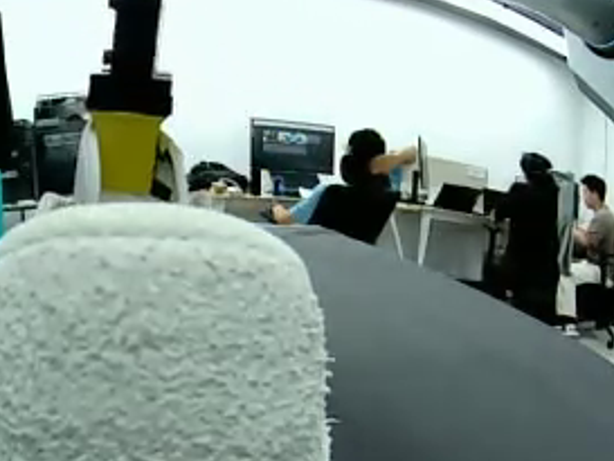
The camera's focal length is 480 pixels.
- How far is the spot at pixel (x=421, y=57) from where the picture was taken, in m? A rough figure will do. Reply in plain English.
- About 3.7 m from the camera.
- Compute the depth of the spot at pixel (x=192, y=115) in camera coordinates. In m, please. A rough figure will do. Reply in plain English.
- 3.1 m or so.
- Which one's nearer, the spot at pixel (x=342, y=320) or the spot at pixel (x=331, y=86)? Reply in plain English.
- The spot at pixel (x=342, y=320), I think.
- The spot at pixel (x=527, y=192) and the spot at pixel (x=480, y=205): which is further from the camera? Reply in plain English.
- It's the spot at pixel (x=480, y=205).
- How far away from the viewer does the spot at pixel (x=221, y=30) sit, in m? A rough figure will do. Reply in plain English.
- Roughly 3.1 m.
